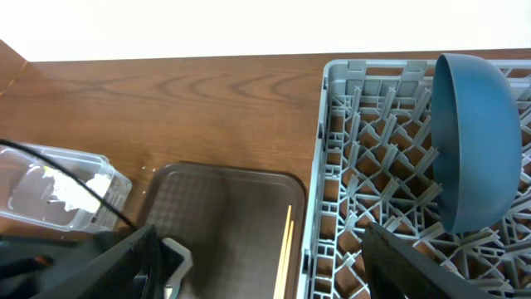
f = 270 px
The blue plate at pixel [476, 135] is how far from the camera?

21.8 cm

is the blue plate on the gripper's right side
Answer yes or no.

Yes

